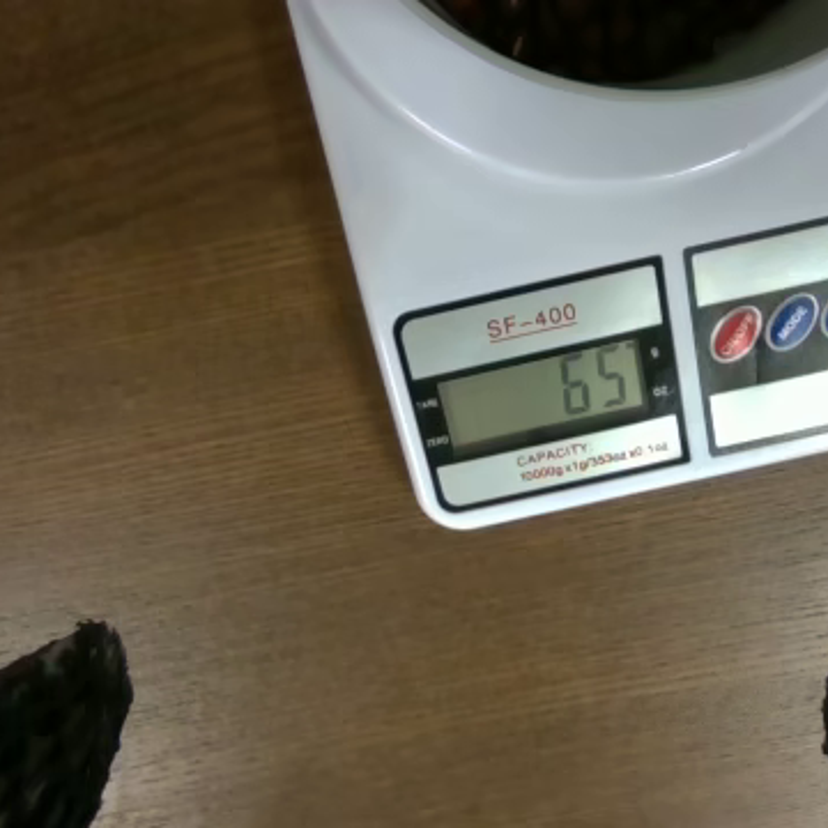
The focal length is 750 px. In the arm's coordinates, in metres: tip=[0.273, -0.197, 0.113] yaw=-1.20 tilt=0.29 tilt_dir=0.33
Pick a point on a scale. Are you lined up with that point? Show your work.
Scale: pixel (665, 263)
Spot straight below the gripper: (485, 477)
Gap right in the image ≈ 0.043 m
Gap up in the image ≈ 0.056 m
Image right, in the arm's axes = (cos(yaw), sin(yaw)) = (cos(-1.20), sin(-1.20)) = (0.362, -0.932)
Image up, in the arm's axes = (-sin(yaw), cos(yaw)) = (0.932, 0.362)
Move = gap right × image right + gap up × image up = 0.043 × (0.362, -0.932) + 0.056 × (0.932, 0.362) = (0.068, -0.020) m
New position = tip + move = (0.273, -0.197) + (0.068, -0.020) = (0.341, -0.217) m
Length of the move = √(0.068² + (-0.020)²) = 0.071 m
Lined up (within 0.02 m)? 0.071 ≥ 0.02, so no
